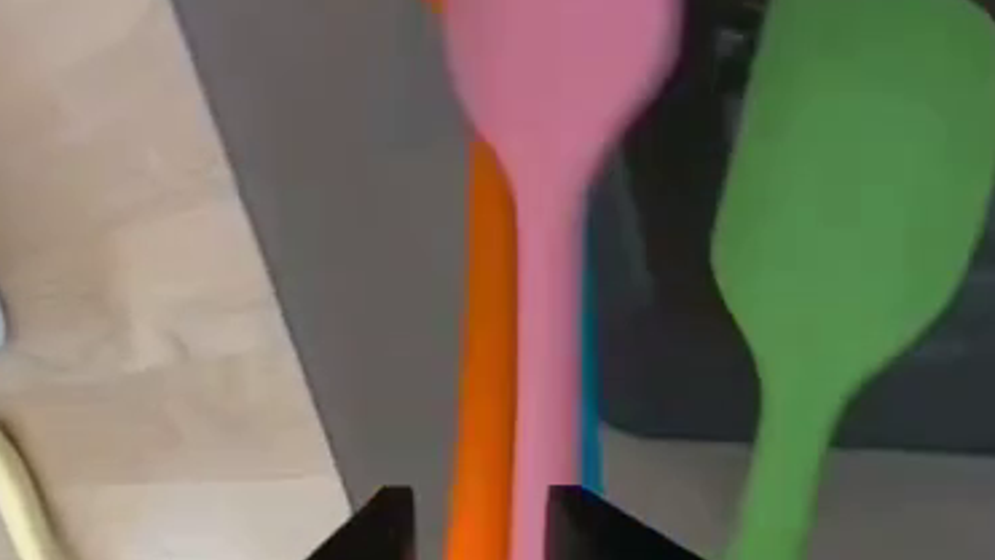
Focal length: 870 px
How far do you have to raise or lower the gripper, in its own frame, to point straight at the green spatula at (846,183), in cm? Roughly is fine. 4 cm up
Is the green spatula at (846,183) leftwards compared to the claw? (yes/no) no
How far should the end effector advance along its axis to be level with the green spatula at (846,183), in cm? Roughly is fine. around 4 cm
